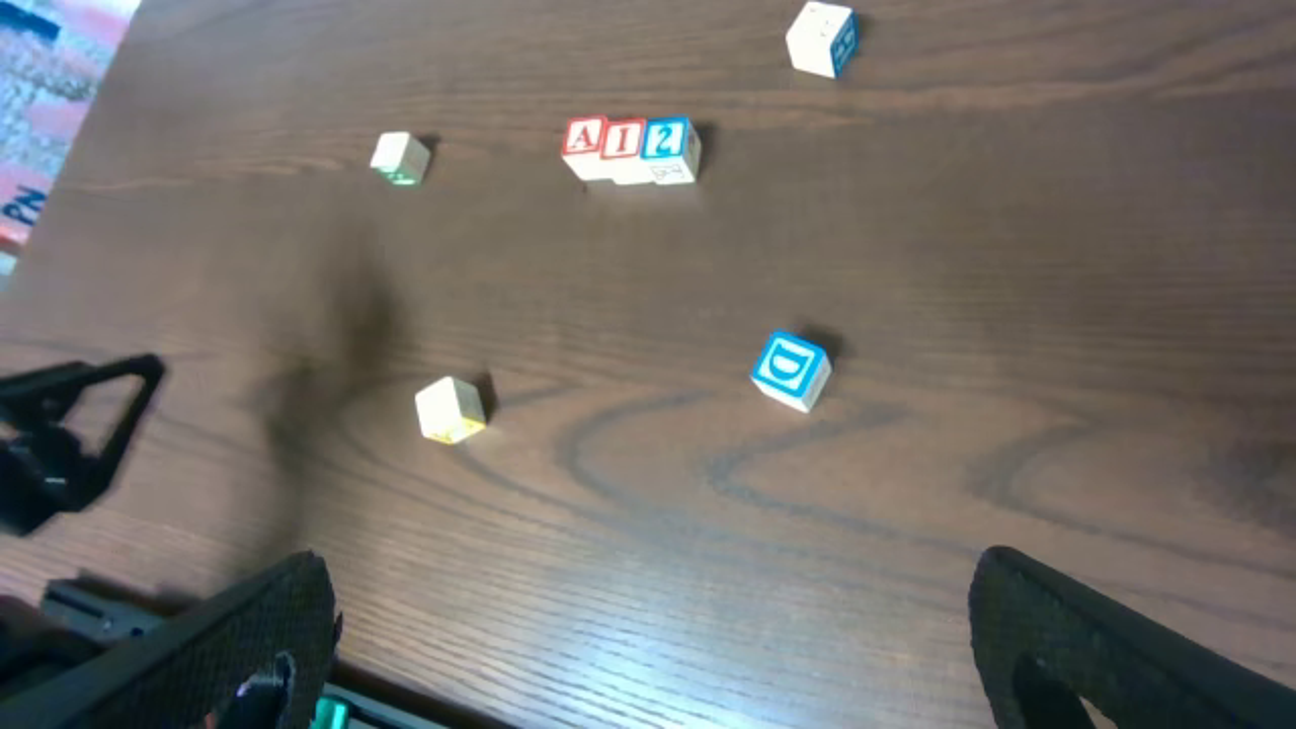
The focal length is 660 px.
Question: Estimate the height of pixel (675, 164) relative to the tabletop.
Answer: It's 2.2cm up.

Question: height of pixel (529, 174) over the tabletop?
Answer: Its height is 0.0cm.

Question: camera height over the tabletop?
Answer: It's 35.7cm up.

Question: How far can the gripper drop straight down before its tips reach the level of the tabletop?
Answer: The drop is 26.4cm.

